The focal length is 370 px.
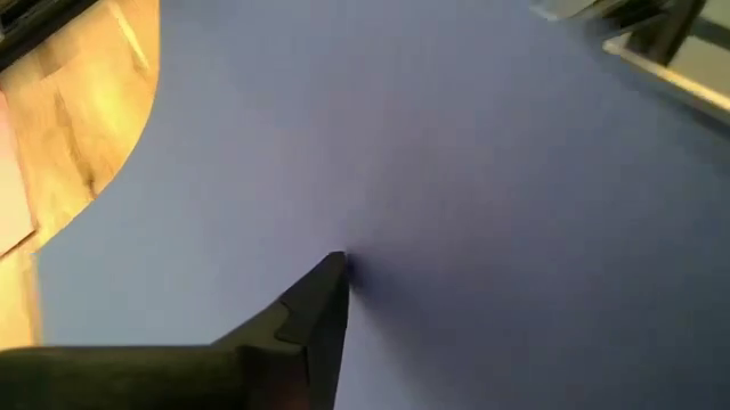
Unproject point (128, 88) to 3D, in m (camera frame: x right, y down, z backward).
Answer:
(-0.199, -0.099, -0.312)

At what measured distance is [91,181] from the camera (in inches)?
10.92

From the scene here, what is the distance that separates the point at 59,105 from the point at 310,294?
38.0 cm

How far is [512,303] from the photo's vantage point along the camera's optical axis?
72mm

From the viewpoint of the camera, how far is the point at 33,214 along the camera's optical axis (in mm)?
279

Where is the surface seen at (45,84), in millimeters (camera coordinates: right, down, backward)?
(-302, -115, -349)

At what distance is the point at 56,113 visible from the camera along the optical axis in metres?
0.325

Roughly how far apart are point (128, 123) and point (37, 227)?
0.101m

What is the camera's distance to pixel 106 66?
13.15 inches

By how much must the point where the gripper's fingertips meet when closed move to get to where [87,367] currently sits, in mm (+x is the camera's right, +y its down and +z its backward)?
(-36, -4, 76)

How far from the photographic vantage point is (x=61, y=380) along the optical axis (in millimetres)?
34

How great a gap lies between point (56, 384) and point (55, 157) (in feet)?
1.155

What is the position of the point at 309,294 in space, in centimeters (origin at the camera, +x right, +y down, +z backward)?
(-1.1, 1.8, -7.5)

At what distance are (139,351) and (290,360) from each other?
20 mm

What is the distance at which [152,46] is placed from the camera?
32.8cm

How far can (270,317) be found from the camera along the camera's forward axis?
65mm

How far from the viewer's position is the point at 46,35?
38.2 centimetres
